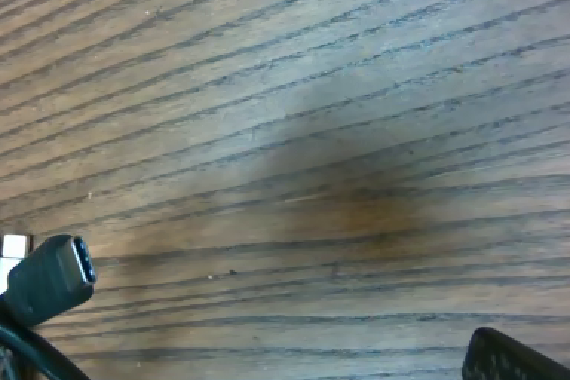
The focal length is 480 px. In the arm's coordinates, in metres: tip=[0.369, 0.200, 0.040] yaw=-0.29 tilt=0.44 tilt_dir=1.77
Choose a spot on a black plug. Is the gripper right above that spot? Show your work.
Black plug: pixel (48, 278)
Going straight down, the gripper lands at: (268, 285)
Offset right in the image ≈ -0.030 m
Offset up in the image ≈ 0.016 m
Image right, in the arm's axes = (cos(yaw), sin(yaw)) = (cos(-0.29), sin(-0.29)) = (0.958, -0.286)
Image up, in the arm's axes = (-sin(yaw), cos(yaw)) = (0.286, 0.958)
Move = offset right × image right + offset up × image up = -0.030 × (0.958, -0.286) + 0.016 × (0.286, 0.958) = (-0.024, 0.024) m
Goal = tip + move = (0.369, 0.200) + (-0.024, 0.024) = (0.345, 0.224) m
Length of the move = √((-0.024)² + 0.024²) = 0.034 m
Lined up (within 0.02 m)? 0.034 ≥ 0.02, so no
